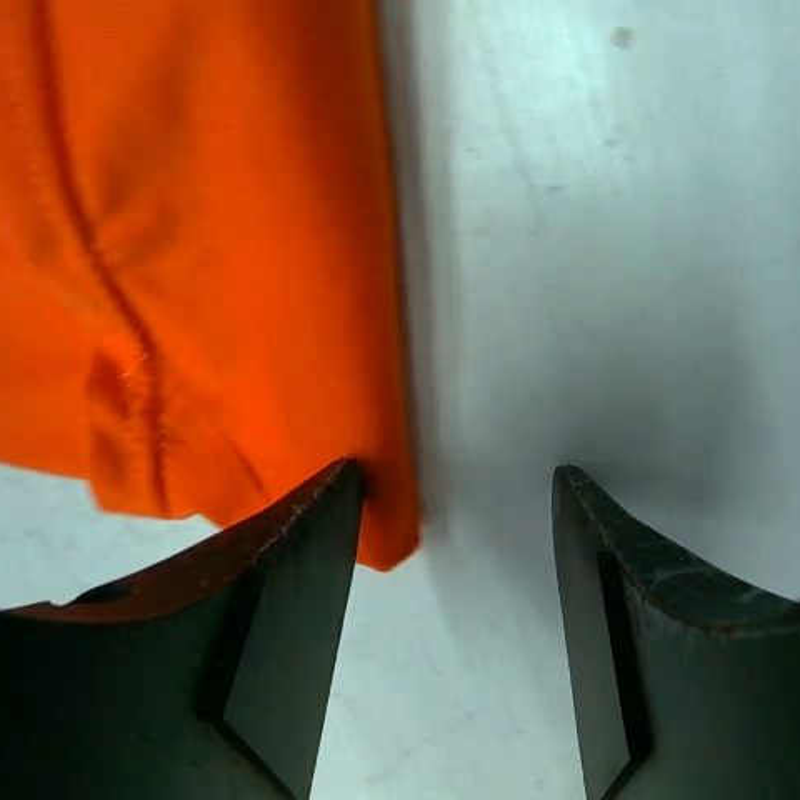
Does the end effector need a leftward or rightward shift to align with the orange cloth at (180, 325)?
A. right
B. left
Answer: B
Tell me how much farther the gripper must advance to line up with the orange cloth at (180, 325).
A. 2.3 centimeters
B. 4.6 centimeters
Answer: A
